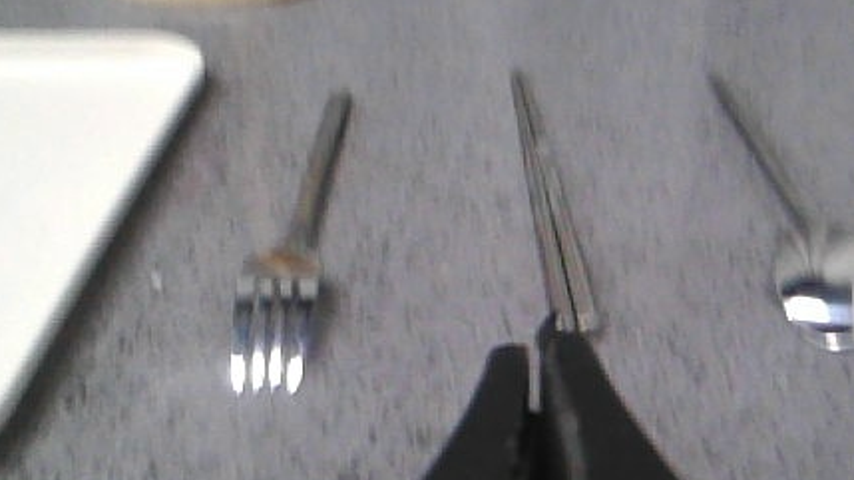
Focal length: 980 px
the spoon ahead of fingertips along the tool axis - 176 mm
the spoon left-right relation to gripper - right
